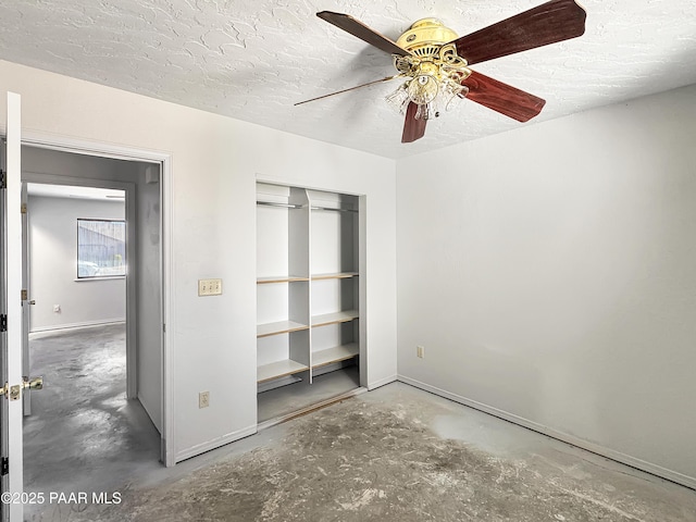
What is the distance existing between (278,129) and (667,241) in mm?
2817

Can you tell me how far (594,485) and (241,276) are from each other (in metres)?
2.69

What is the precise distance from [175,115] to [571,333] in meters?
3.21

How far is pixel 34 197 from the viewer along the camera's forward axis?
20.8 feet

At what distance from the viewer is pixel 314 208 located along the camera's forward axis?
372 centimetres

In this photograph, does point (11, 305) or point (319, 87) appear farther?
point (319, 87)

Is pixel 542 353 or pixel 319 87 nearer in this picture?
pixel 319 87

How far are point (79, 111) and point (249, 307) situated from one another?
5.33ft

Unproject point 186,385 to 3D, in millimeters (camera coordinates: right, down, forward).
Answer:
(-1125, 867, 2451)

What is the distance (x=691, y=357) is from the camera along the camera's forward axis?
212cm

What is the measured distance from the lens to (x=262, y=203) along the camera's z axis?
3330 millimetres

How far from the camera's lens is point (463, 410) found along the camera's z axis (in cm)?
315

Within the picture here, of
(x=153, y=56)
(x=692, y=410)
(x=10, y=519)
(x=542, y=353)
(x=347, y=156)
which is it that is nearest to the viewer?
(x=10, y=519)

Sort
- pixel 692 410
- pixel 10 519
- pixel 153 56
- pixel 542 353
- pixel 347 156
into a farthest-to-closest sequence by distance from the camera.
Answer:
pixel 347 156 > pixel 542 353 > pixel 692 410 > pixel 153 56 > pixel 10 519

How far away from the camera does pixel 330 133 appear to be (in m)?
2.96

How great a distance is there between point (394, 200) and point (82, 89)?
8.98 feet

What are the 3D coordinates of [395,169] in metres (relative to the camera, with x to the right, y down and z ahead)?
(0.51, -1.00, 3.83)

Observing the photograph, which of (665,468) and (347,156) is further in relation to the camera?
(347,156)

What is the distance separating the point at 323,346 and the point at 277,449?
1542 millimetres

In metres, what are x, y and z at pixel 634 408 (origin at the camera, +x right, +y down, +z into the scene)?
(1.90, 0.97, 2.33)

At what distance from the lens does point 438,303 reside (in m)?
3.45

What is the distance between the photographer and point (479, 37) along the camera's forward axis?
1304 millimetres

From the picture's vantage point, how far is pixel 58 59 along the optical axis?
1.81 meters
